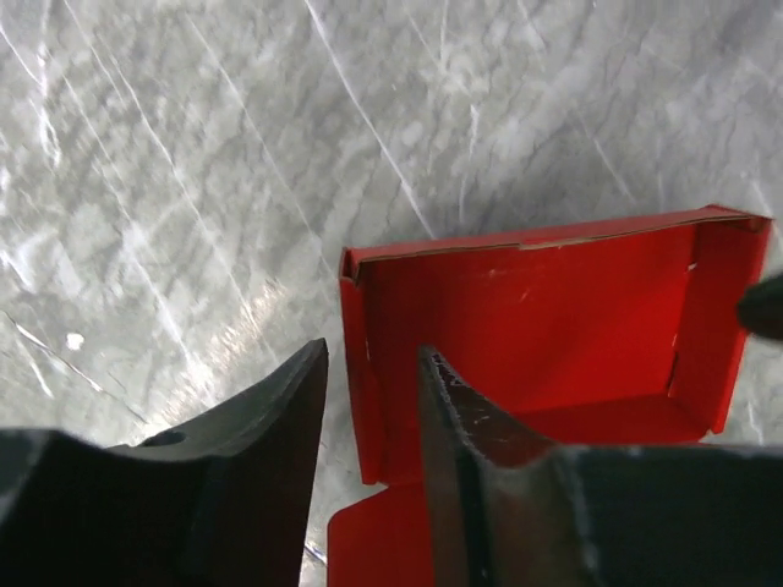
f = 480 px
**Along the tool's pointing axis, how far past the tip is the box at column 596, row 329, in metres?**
Looks like 0.027 metres.

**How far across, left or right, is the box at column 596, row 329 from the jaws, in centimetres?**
Should be 8.5 centimetres right.

